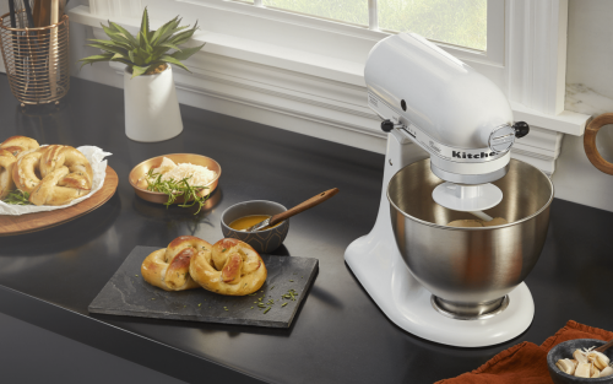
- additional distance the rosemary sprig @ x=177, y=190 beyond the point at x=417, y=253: 0.35 metres
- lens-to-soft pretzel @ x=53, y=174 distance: 1.53 metres
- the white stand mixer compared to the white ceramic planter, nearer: The white stand mixer
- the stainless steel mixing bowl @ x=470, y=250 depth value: 1.18 metres
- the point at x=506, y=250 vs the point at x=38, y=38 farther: The point at x=38, y=38
